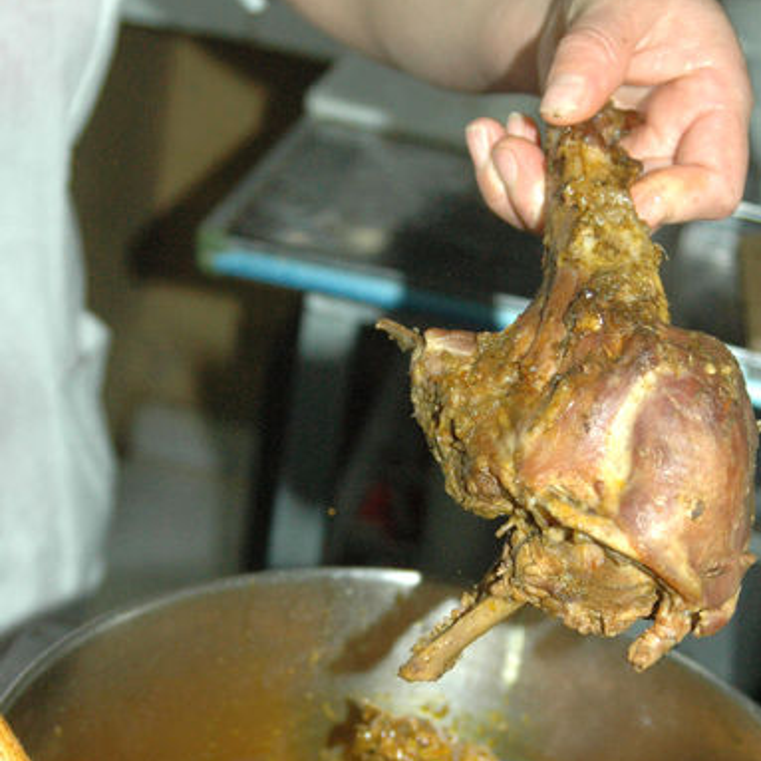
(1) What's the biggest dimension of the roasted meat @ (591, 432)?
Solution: around 23.0 cm
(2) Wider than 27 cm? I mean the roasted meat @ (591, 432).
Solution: no
